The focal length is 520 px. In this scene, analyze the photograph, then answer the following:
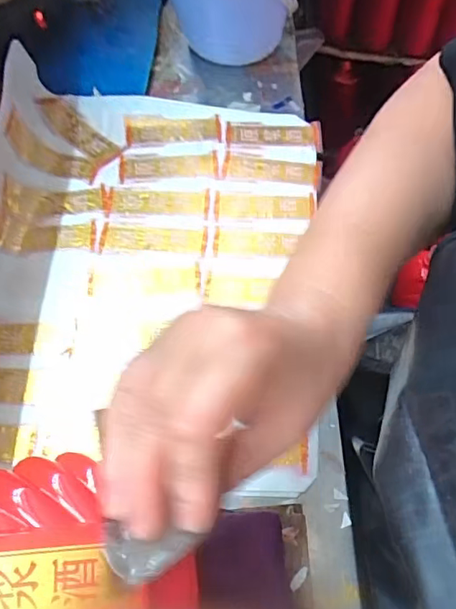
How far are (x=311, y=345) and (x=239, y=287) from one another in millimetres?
230

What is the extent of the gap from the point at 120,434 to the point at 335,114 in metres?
1.445

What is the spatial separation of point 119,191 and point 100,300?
12.3 cm

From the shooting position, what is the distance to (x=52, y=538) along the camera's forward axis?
0.678ft

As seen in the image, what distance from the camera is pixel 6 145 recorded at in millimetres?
520

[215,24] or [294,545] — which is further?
[215,24]

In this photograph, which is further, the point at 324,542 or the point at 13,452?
the point at 13,452

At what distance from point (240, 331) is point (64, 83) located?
18.67 inches

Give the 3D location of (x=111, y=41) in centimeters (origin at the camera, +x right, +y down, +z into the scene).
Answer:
(-11.6, -26.5, 66.1)

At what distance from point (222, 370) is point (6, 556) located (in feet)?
0.364

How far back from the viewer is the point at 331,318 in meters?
0.255

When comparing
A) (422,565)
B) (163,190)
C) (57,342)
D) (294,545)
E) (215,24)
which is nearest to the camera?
(422,565)

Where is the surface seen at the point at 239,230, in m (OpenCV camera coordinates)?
(0.014, -0.059, 0.500)

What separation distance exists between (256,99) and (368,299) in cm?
39.0

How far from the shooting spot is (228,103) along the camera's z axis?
601mm

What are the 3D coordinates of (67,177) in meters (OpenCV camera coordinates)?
(-0.143, -0.107, 0.549)

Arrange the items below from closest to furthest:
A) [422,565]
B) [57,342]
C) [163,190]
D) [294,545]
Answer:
[422,565] → [294,545] → [57,342] → [163,190]

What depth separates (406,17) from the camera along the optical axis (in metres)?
1.258

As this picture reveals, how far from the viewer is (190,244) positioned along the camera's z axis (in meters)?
0.490

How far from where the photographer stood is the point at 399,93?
0.363 metres

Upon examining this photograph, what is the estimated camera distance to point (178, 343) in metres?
0.221

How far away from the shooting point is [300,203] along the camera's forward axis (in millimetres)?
516

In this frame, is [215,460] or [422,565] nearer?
[215,460]
